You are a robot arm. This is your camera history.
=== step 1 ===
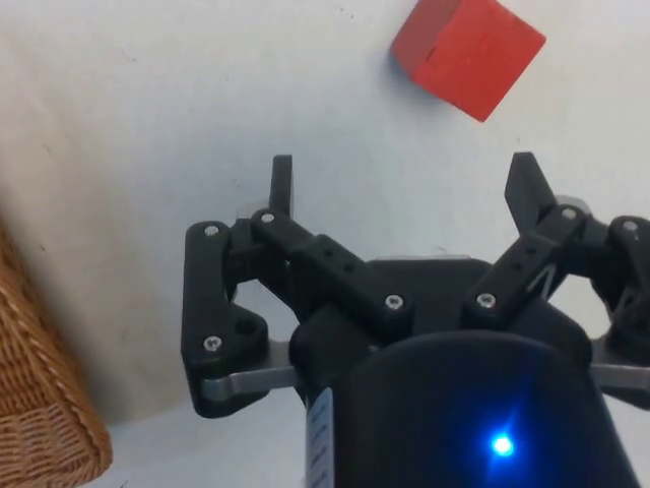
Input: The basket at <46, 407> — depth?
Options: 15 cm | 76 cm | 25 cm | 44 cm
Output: 44 cm
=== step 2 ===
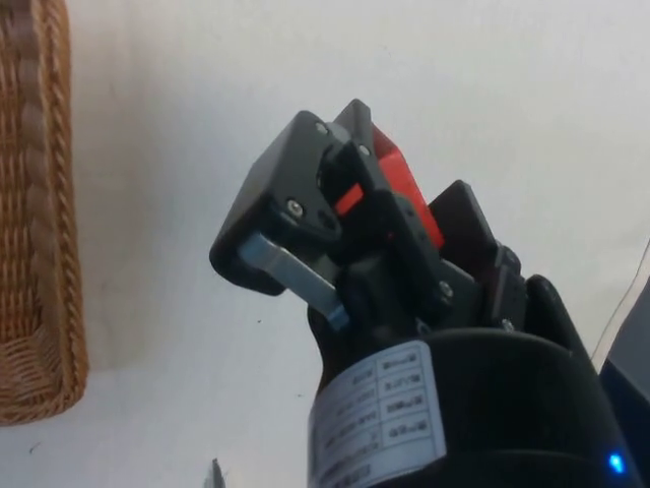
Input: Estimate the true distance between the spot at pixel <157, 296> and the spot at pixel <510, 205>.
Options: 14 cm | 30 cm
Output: 30 cm
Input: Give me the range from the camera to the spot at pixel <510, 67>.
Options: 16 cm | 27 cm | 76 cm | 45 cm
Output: 45 cm
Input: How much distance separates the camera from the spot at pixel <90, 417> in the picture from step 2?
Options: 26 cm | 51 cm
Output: 51 cm
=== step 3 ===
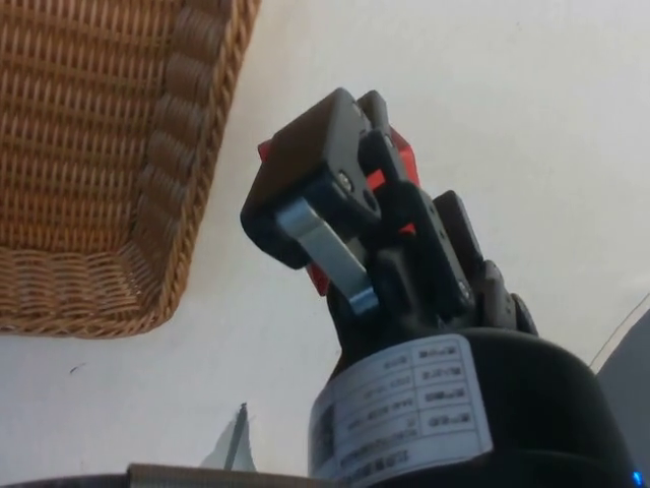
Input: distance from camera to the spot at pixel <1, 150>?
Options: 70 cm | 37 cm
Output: 37 cm
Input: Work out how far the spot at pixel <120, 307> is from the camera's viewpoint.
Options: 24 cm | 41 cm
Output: 41 cm
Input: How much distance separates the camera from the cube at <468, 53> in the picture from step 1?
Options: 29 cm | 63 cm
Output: 29 cm
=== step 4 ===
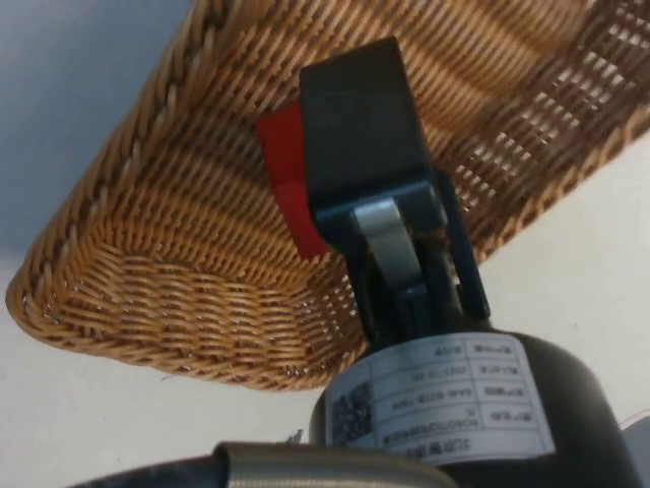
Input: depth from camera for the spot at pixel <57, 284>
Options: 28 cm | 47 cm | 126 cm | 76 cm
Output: 28 cm
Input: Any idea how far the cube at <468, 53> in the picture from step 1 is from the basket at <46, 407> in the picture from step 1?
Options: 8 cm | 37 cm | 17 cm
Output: 37 cm
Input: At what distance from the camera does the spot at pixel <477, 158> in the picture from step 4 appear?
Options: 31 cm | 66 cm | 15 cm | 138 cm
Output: 31 cm
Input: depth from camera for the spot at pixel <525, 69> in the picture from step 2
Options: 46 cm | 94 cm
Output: 46 cm
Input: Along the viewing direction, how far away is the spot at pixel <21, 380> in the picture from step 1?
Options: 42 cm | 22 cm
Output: 42 cm
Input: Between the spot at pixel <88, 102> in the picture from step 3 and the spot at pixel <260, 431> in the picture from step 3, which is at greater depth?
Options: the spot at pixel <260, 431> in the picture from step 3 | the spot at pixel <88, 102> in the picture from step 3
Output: the spot at pixel <260, 431> in the picture from step 3
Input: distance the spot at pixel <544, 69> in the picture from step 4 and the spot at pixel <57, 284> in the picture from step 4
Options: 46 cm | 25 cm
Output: 25 cm
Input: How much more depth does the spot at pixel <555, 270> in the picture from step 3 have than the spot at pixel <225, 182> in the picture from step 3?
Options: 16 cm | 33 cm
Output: 16 cm
